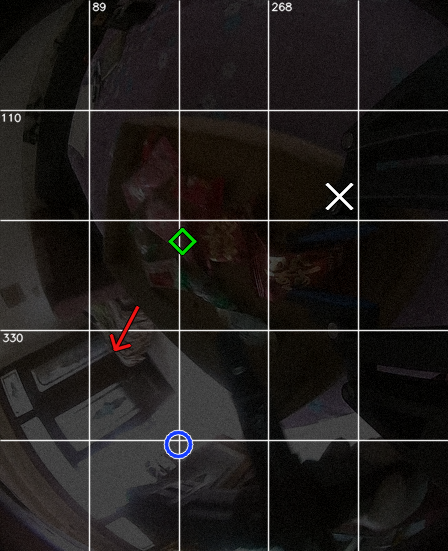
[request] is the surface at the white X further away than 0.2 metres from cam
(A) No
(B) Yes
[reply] A
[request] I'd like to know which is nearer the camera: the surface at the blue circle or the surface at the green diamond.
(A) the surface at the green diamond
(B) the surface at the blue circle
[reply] A
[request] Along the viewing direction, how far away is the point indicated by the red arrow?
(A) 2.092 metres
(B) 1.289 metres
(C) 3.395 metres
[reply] A
